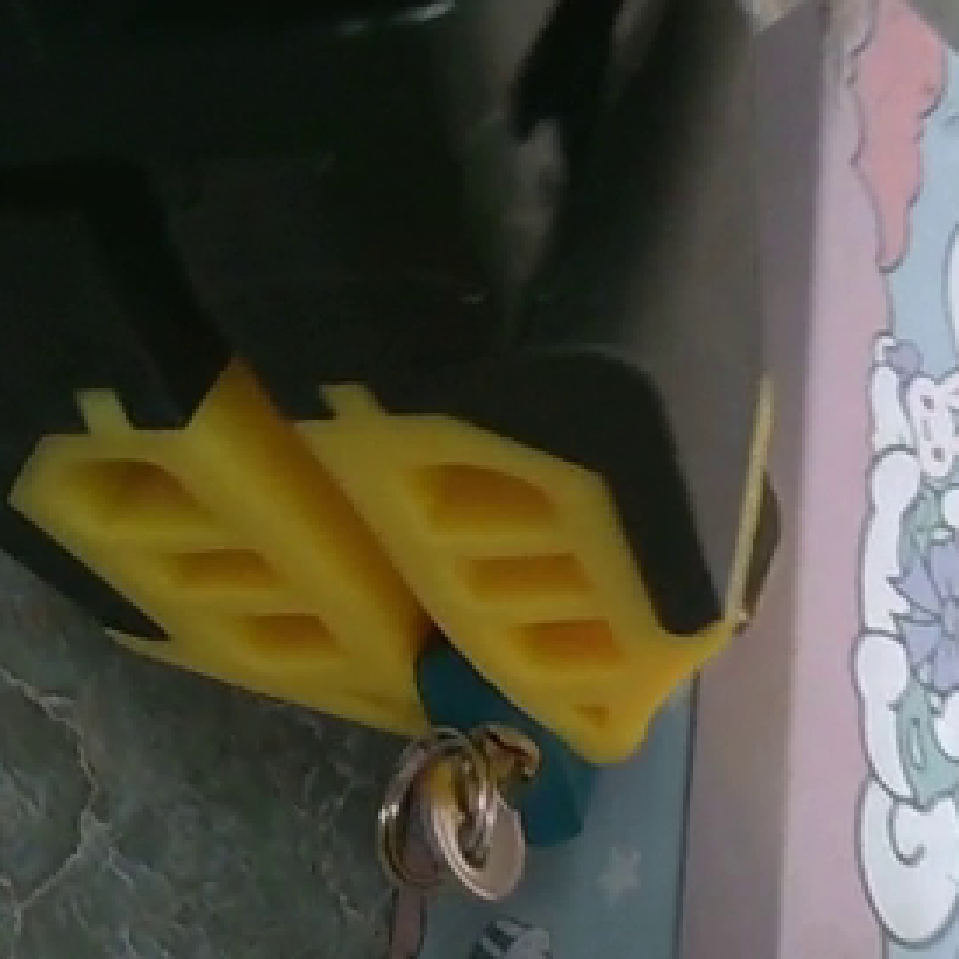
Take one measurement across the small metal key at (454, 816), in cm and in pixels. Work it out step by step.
Physical size ~ 1.5 cm
Endpoints: (447, 882), (465, 732)
Apparent size = sqrt((465 - 447)**2 + (882 - 732)**2) = 151 px
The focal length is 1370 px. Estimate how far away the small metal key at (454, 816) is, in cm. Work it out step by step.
Depth = focal length * physical size / apparent size = 1370 * 1.5 / 151 = 13.6 cm
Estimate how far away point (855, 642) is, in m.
0.156
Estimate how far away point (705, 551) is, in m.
0.100
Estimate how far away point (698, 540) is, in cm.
9.8
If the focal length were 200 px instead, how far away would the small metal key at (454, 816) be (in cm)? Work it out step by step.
Depth = focal length * physical size / apparent size = 200 * 1.5 / 151 = 2.0 cm
